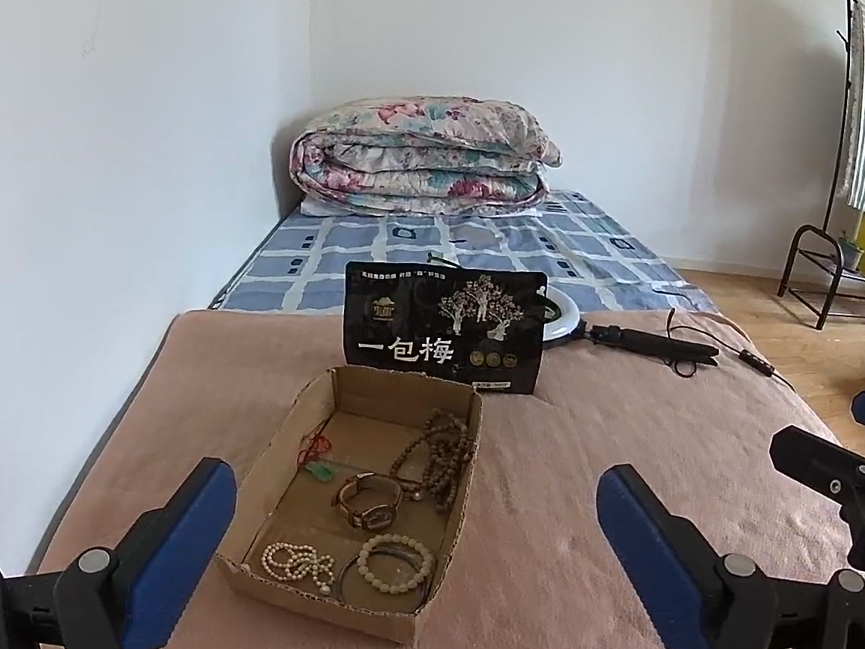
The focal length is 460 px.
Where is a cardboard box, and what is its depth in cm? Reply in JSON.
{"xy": [374, 413], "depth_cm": 50.8}
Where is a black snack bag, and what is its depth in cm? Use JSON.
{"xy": [432, 318], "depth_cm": 54.1}
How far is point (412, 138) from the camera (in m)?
1.145
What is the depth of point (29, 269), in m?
0.334
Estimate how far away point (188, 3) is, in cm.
54.7
